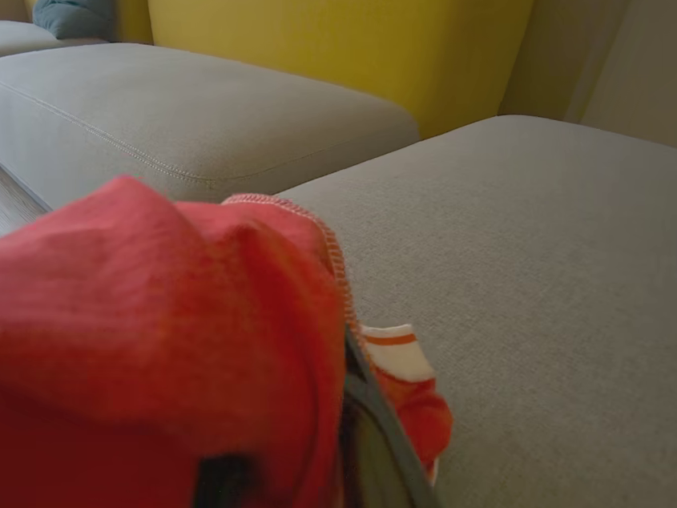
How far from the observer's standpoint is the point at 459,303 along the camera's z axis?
0.254 m

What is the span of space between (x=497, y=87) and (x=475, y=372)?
0.801 meters

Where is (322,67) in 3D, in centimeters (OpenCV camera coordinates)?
(-3.7, -41.1, 88.2)

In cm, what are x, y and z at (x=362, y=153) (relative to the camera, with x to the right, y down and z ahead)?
(3.5, -15.3, 61.8)

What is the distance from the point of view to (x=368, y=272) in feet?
0.891

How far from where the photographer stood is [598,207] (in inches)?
14.91

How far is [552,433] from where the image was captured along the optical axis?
186 millimetres

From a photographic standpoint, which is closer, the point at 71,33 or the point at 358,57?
the point at 358,57

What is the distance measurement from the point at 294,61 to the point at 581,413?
916 mm

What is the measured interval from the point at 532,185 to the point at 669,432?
26.5 centimetres

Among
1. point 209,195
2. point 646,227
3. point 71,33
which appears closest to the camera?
point 646,227

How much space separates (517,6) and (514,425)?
0.817 meters

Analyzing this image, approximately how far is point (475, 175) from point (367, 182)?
0.374ft

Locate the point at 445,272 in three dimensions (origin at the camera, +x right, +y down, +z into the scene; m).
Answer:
(0.071, 0.013, 0.278)

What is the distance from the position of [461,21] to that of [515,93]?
29.5 cm

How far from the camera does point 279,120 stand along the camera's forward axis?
22.28 inches

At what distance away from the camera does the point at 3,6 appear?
1.558 metres

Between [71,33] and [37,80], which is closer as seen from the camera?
[37,80]

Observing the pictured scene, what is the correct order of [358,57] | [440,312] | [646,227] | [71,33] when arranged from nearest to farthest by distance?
[440,312] → [646,227] → [358,57] → [71,33]

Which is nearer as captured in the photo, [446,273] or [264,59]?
[446,273]

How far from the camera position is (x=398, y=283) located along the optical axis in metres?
0.265

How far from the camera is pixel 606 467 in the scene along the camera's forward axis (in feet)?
0.576

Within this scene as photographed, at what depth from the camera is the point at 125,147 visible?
1.732 feet
